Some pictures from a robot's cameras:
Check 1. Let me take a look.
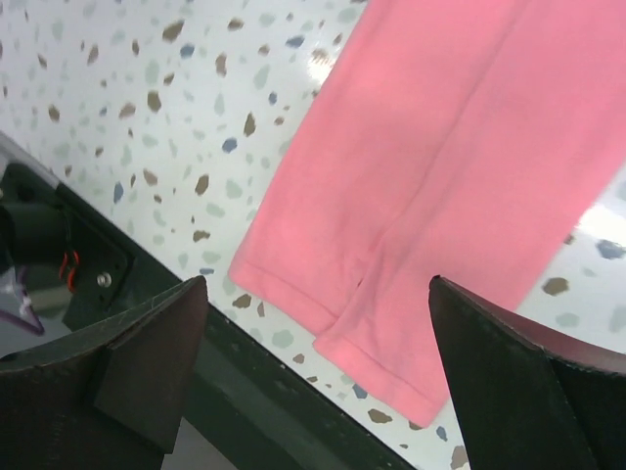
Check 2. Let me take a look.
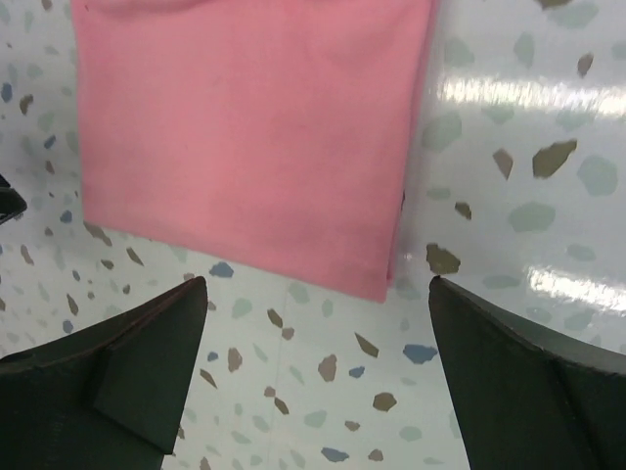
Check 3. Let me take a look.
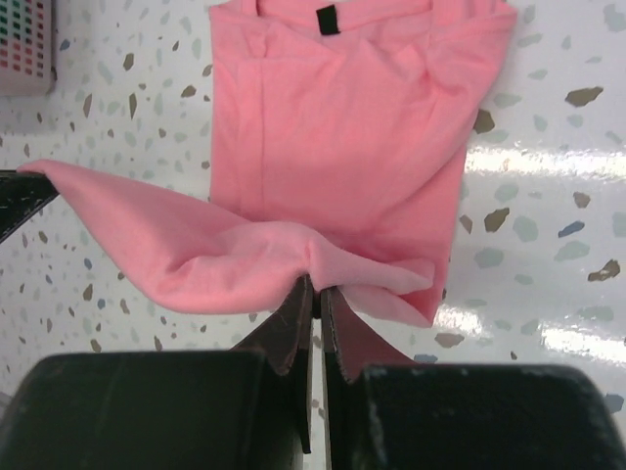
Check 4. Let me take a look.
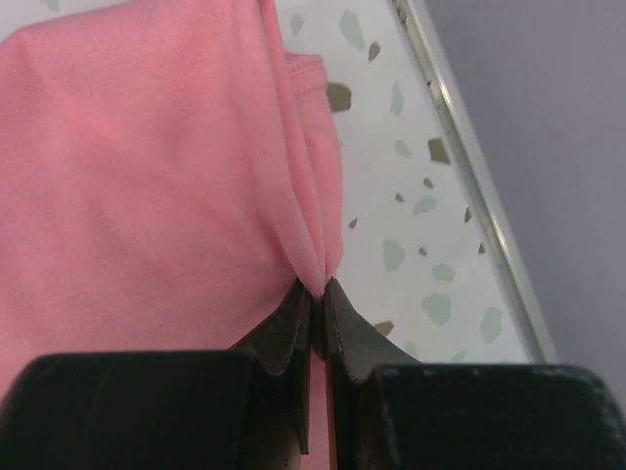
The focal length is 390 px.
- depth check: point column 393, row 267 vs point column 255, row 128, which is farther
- point column 393, row 267
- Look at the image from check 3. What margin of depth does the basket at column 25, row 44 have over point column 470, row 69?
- 15.2 cm
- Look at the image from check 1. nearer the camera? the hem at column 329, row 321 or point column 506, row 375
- point column 506, row 375
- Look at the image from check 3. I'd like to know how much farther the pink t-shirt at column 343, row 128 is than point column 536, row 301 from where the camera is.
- 4.6 cm
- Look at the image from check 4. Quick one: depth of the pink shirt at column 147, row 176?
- 13.8 cm
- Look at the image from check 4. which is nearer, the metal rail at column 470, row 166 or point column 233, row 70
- point column 233, row 70
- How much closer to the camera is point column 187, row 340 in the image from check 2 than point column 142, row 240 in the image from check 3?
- 5.6 cm
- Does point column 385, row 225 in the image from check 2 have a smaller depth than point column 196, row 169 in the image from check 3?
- yep
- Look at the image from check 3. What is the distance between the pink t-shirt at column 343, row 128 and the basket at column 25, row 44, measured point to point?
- 37.7 cm
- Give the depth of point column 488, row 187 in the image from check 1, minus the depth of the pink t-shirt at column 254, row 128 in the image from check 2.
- 5.6 cm
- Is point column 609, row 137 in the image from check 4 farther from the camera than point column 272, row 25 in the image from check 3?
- nope
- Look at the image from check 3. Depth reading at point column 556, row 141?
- 25.0 cm
